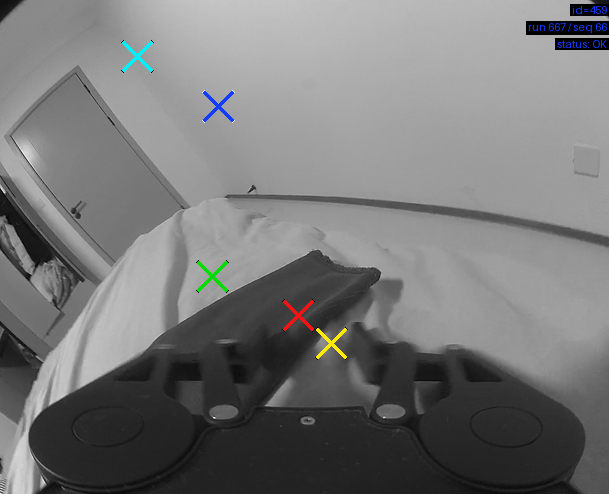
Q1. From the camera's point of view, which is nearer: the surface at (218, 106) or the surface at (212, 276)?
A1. surface at (212, 276)

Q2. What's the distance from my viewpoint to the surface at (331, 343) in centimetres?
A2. 14.3

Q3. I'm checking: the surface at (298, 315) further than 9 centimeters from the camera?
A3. yes

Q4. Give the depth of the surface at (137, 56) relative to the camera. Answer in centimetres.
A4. 144.0

